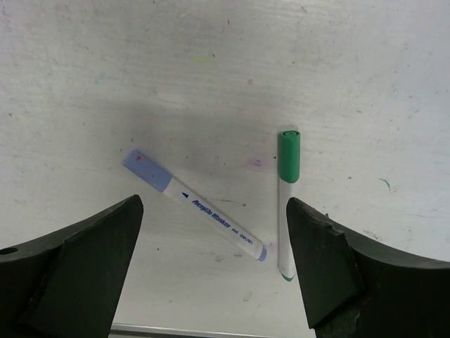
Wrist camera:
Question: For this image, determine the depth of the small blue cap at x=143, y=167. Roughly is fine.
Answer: ~0.17 m

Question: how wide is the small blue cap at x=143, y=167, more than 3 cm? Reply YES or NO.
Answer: NO

